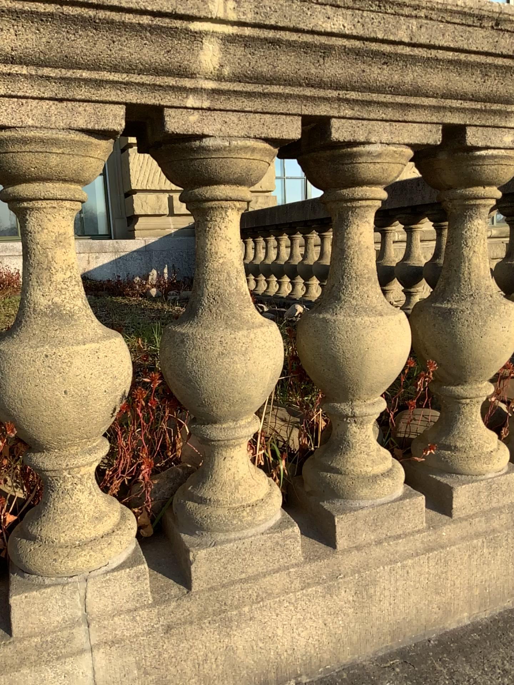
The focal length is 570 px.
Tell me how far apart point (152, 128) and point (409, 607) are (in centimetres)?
91

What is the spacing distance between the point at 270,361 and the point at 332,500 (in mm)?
299

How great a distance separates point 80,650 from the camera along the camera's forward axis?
796 mm

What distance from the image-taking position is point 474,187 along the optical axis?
40.7 inches

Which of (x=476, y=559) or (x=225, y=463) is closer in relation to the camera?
(x=225, y=463)

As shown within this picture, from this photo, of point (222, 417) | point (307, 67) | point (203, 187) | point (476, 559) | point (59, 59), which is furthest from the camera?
point (476, 559)

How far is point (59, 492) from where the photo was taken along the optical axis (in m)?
0.83

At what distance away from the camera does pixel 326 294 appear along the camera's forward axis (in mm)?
999

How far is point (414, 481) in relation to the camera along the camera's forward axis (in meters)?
1.13

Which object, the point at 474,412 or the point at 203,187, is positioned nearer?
the point at 203,187

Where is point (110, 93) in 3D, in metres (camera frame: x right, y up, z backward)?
(-0.18, 0.30, -0.72)

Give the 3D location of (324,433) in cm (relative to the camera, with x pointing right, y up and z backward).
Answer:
(13, -19, -109)

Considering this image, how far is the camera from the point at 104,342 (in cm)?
80

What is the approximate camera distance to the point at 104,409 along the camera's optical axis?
0.81 metres

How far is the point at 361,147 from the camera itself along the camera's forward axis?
893 millimetres

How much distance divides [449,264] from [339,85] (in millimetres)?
430

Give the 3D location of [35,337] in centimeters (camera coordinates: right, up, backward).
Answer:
(-30, 0, -77)

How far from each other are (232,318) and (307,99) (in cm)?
34

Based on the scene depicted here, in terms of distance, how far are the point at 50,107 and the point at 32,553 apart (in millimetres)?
608

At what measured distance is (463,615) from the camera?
108 cm

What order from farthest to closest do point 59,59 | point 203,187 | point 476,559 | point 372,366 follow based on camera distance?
point 476,559, point 372,366, point 203,187, point 59,59

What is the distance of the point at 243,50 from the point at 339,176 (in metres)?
0.27

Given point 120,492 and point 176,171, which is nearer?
point 176,171
